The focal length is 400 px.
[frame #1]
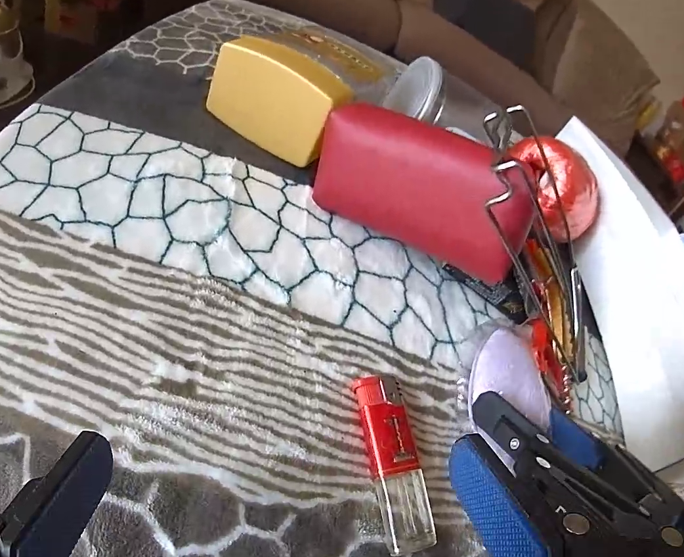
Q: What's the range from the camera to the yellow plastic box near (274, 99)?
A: Roughly 227 millimetres.
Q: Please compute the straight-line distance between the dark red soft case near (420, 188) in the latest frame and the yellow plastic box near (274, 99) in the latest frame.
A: Roughly 103 millimetres.
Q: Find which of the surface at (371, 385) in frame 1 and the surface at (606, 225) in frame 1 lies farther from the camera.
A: The surface at (606, 225) in frame 1.
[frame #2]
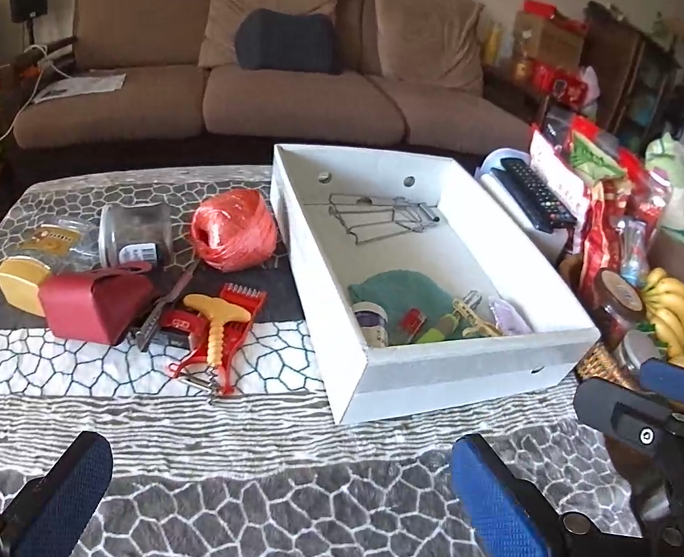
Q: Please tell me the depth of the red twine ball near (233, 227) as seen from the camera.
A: Roughly 444 millimetres.
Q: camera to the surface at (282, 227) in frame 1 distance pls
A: Roughly 218 millimetres.
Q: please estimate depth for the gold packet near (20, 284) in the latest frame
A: Roughly 347 millimetres.
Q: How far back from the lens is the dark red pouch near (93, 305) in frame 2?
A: Roughly 309 millimetres.
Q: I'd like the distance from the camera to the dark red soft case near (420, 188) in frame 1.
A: Roughly 202 millimetres.
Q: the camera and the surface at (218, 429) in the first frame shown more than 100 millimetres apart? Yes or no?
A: Yes.
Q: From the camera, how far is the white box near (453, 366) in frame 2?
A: Roughly 337 millimetres.
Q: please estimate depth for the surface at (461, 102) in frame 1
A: Roughly 288 millimetres.
